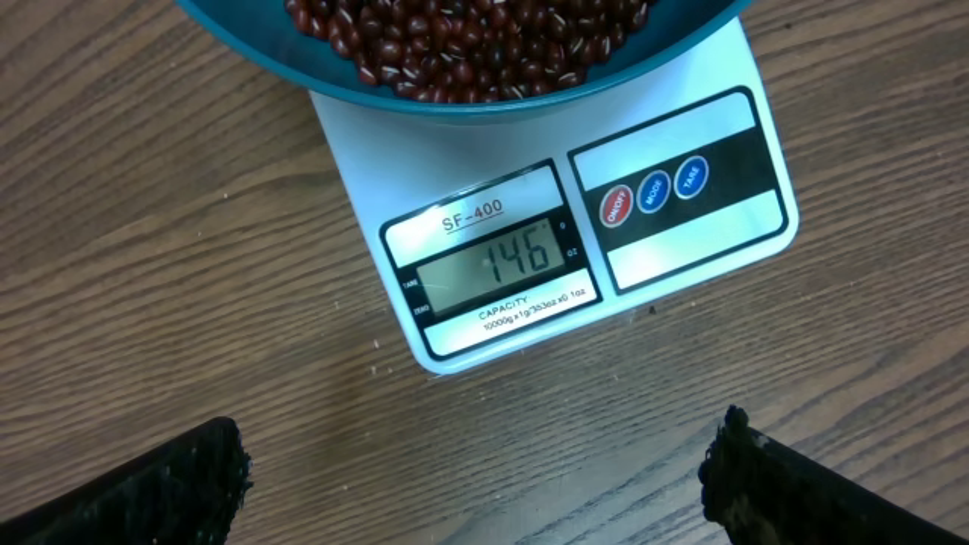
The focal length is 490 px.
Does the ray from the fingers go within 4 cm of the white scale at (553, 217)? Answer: yes
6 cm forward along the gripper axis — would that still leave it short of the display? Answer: yes
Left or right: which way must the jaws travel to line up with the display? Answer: I'm going with right.
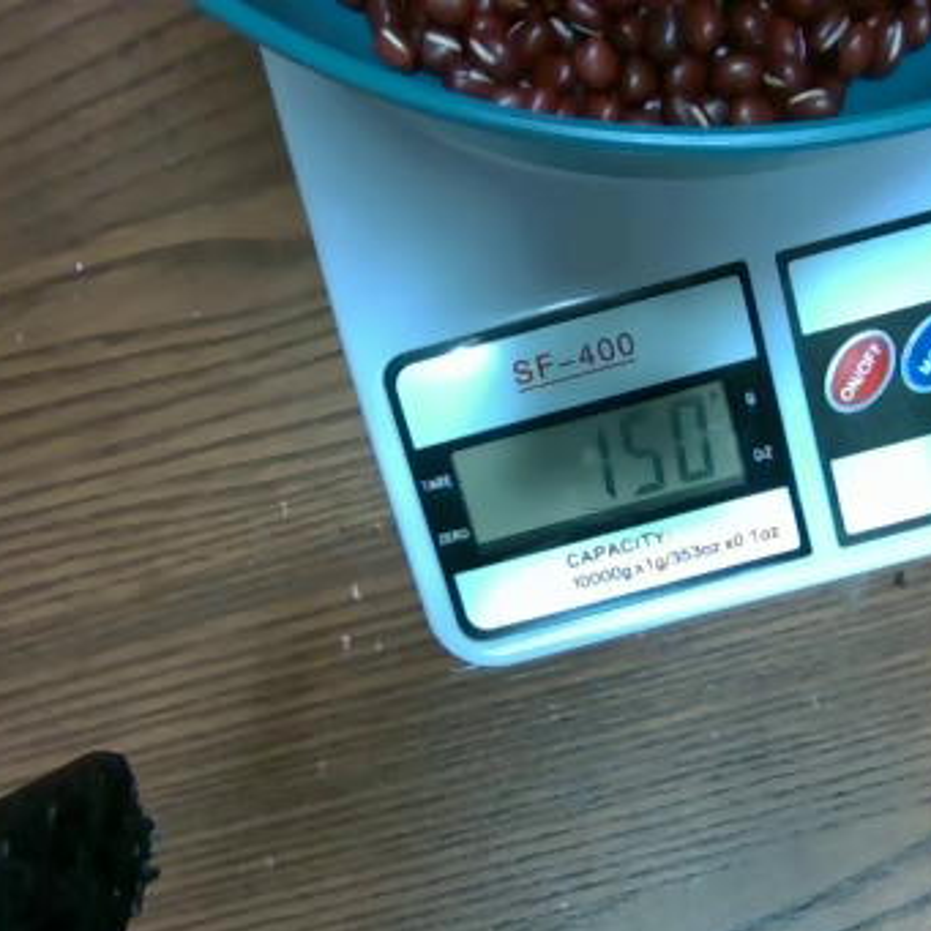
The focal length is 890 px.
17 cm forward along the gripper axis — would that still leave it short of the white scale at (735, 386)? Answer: no
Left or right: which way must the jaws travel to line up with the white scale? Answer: I'm going with right.
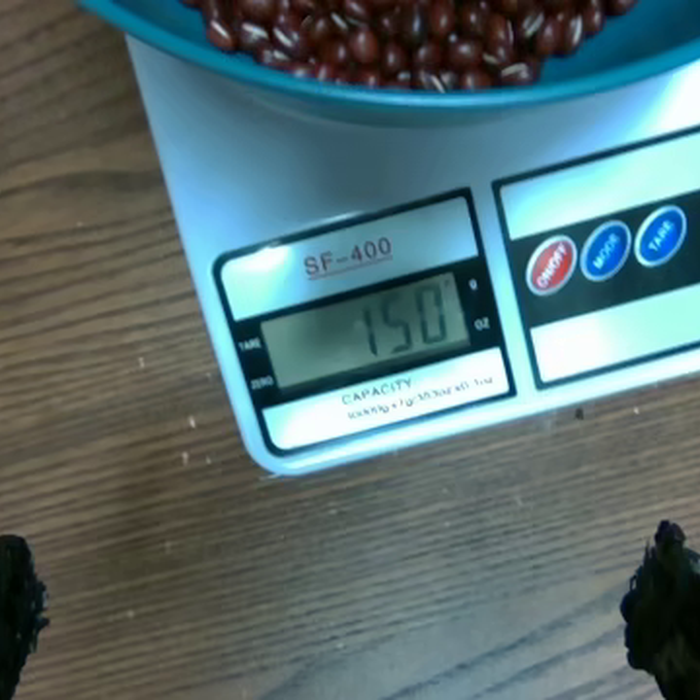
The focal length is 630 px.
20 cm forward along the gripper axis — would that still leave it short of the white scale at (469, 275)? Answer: no
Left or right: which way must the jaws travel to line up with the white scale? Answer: I'm going with right.
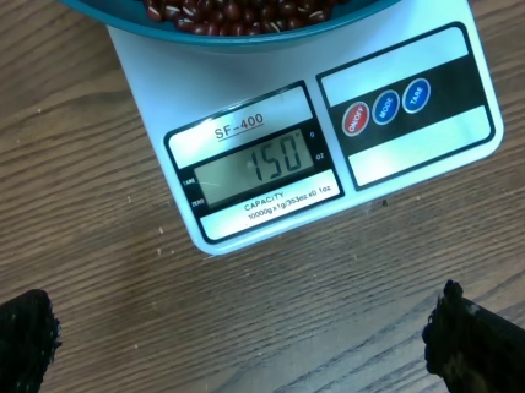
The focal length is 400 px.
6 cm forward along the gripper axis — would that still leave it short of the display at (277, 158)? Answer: yes
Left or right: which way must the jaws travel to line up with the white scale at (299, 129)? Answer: I'm going with right.
